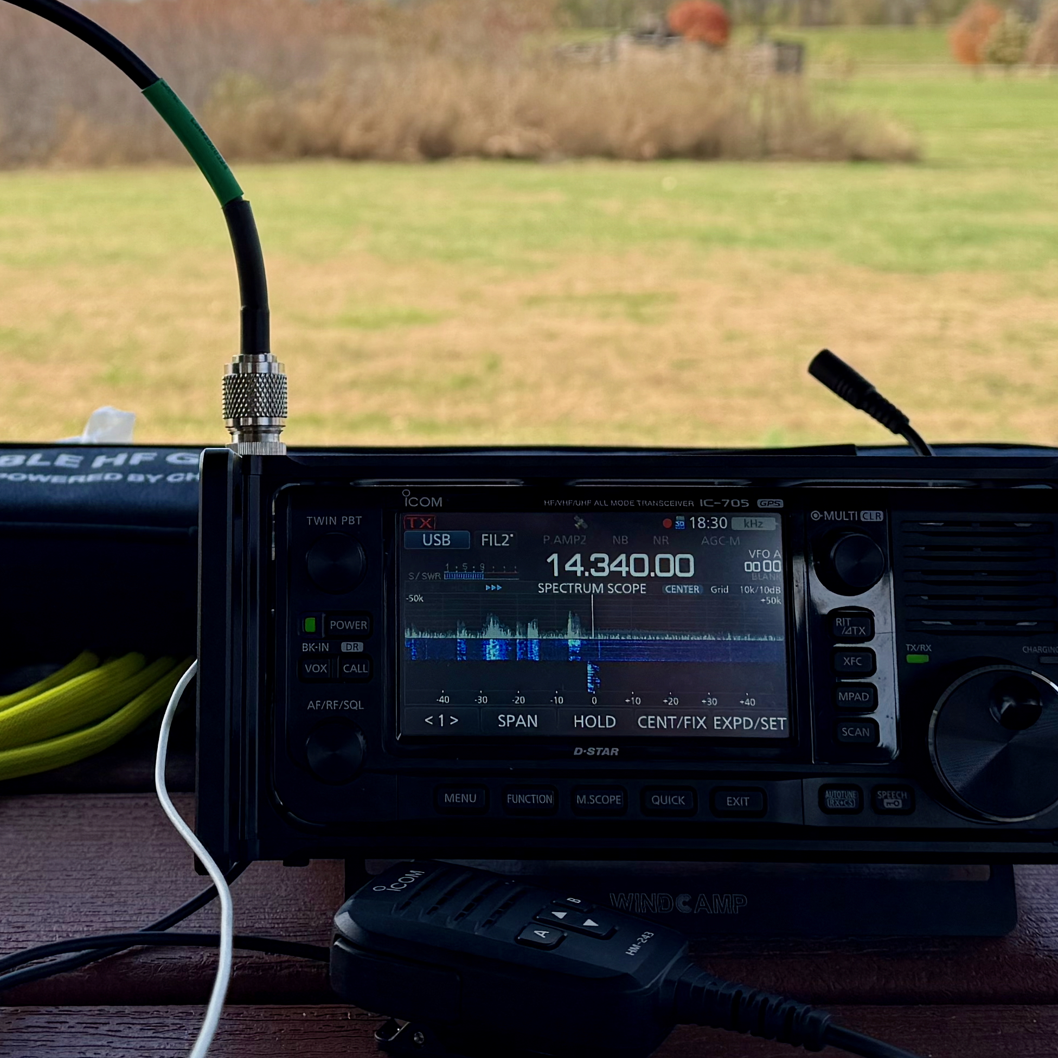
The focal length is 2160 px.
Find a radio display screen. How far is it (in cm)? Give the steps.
Position in the image: (590, 627)
Edges: (398, 624), (789, 633)
Size in the image = √((789 − 398)² + (633 − 624)²) = 391 px
Actual size ≈ 8.9 cm
Depth = focal length × actual size ÷ size in the image = 2160 × 8.9 ÷ 391 = 49.2 cm
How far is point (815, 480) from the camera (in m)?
0.492
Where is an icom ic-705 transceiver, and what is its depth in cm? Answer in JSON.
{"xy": [705, 652], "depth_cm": 48.8}
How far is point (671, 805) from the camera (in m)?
0.484
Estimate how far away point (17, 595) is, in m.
0.663
